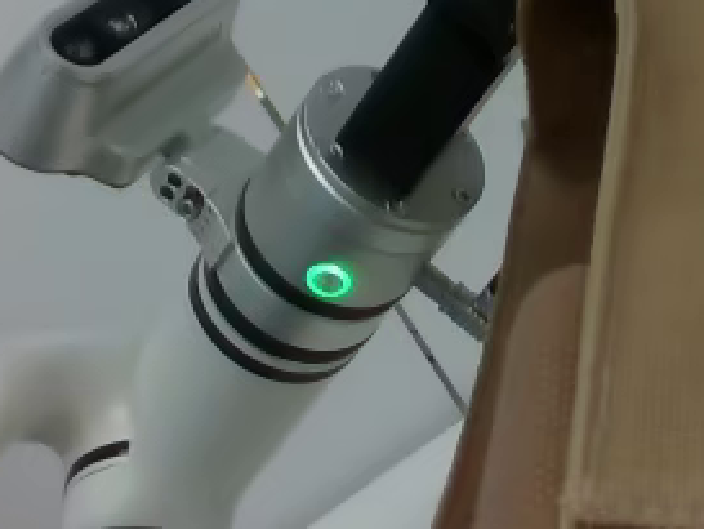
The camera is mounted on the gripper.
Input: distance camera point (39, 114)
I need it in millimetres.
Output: Point (39, 114) sits about 423 millimetres away.
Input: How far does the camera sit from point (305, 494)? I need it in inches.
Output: Roughly 34.4 inches from the viewpoint.
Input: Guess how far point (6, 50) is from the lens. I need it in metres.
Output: Approximately 0.815 metres.
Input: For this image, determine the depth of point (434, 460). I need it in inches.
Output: The depth is 33.4 inches.
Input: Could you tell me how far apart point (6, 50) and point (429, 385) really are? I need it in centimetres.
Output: About 28.7 centimetres apart.
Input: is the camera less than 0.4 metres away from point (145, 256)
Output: no
